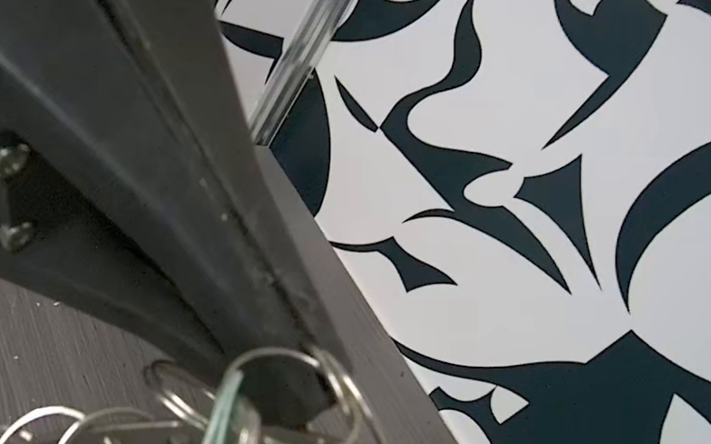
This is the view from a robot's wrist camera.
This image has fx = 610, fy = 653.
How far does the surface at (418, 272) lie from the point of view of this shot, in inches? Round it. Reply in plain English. The z-distance from the camera to the surface at (418, 272) is 29 in.
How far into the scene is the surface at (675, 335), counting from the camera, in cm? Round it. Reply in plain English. Relative to the camera, the surface at (675, 335) sits at a depth of 58 cm.
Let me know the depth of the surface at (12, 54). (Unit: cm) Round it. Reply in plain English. The camera is separated from the surface at (12, 54) by 7 cm.
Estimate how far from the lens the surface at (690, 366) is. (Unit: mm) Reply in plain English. In camera coordinates, the surface at (690, 366) has a depth of 572 mm.
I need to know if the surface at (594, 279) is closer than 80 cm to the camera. yes
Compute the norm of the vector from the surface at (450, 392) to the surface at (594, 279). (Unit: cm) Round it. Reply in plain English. The segment joining the surface at (450, 392) and the surface at (594, 279) has a length of 18 cm.
